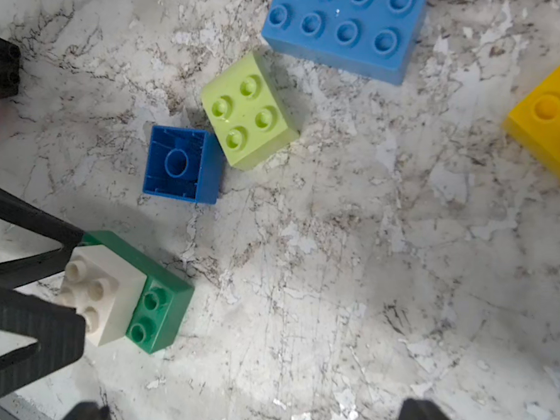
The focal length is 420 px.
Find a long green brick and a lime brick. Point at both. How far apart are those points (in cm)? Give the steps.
Long green brick: at (164, 312), depth ≈ 20.2 cm
Lime brick: at (249, 111), depth ≈ 19.3 cm
Difference in the image plane ≈ 9.7 cm
Depth difference = 20.2 - 19.3 = 0.9 cm
Straight-line distance = √(difference in the image plane² + depth difference²) = √(9.7² + 0.9²) = 9.7 cm
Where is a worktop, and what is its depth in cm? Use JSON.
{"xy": [485, 303], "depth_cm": 16.7}
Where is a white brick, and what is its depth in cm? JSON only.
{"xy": [101, 293], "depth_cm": 19.4}
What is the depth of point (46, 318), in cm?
13.1
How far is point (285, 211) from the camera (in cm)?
20.3
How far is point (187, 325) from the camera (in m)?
0.219
